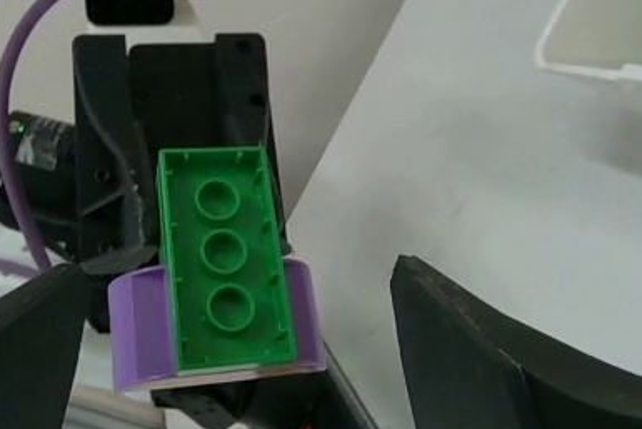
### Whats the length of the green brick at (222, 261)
63 millimeters, roughly.

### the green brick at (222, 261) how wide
Maybe 32 millimeters.

